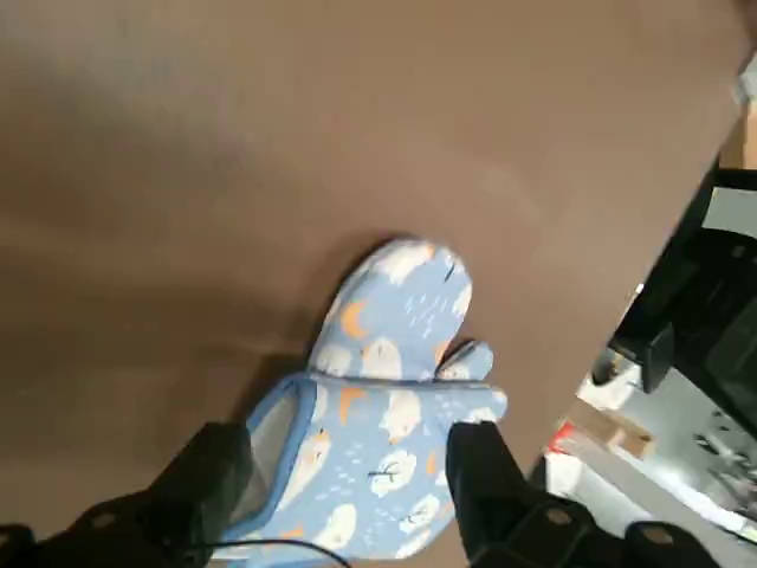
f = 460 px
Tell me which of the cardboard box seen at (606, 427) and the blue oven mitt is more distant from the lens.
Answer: the cardboard box
